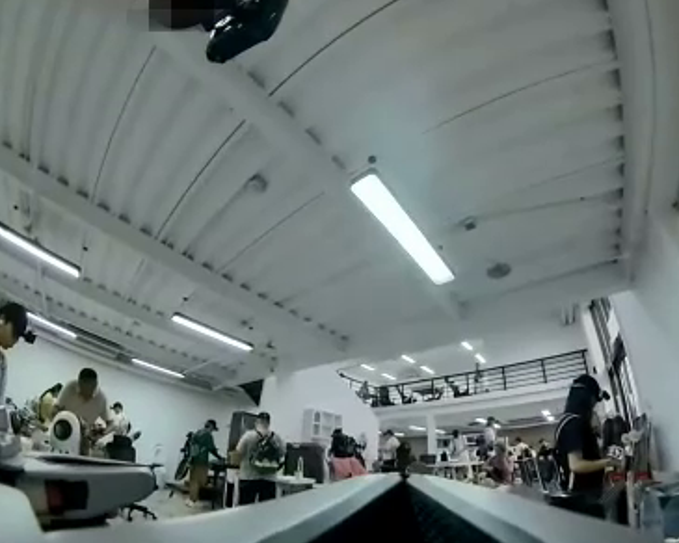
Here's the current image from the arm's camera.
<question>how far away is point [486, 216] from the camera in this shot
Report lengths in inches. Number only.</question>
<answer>83.5</answer>
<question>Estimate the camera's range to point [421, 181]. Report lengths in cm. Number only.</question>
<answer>200.5</answer>
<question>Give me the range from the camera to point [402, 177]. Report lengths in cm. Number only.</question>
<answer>201.1</answer>
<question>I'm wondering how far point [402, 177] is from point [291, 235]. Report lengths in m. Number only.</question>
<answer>1.147</answer>
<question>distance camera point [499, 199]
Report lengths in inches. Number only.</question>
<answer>77.4</answer>
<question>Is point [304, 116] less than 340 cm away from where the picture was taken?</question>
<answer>yes</answer>
